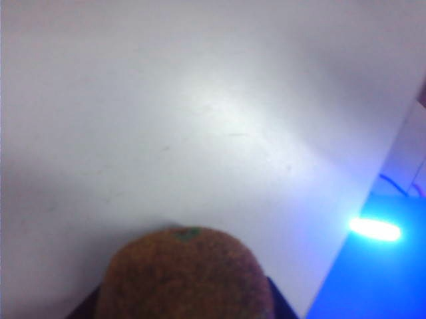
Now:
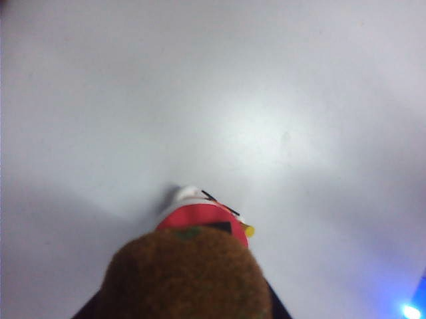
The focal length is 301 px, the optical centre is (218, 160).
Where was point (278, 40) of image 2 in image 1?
out of view
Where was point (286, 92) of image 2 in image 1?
out of view
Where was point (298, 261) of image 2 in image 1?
out of view
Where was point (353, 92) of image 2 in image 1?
out of view
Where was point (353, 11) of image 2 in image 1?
out of view
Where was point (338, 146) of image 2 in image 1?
out of view
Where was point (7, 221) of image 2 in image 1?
out of view
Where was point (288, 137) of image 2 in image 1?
out of view
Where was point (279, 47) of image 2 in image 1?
out of view
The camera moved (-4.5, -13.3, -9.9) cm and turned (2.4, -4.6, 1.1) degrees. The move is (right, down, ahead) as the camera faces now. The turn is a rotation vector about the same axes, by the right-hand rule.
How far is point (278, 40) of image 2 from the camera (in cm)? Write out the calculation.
Same point in image 1: out of view, so can't triangulate
Estimated depth: about 21.1 cm
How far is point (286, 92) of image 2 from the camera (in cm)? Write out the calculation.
Same point in image 1: out of view, so can't triangulate
Estimated depth: about 21.2 cm
